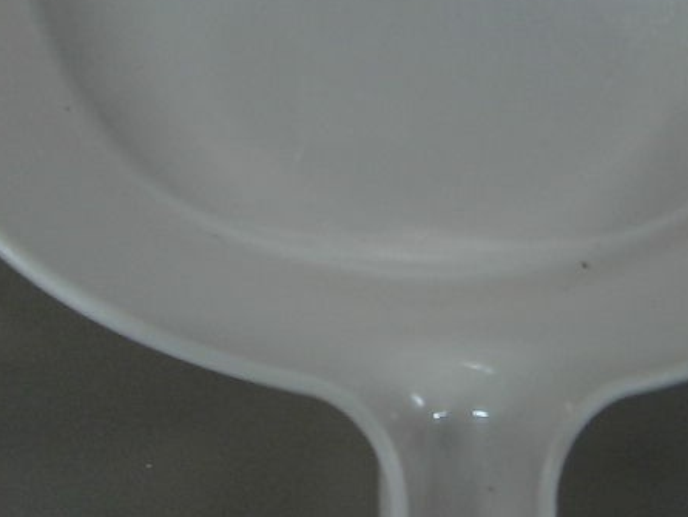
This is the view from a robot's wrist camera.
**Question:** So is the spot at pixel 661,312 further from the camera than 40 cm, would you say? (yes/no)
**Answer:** no

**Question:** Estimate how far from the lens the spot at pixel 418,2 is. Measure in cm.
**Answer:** 17.1

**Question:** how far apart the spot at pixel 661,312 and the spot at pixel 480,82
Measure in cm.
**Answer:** 6.9

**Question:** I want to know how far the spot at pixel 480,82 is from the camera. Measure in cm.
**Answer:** 17.3

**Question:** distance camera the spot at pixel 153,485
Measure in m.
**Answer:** 0.216

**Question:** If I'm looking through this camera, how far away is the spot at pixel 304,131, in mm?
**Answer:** 175

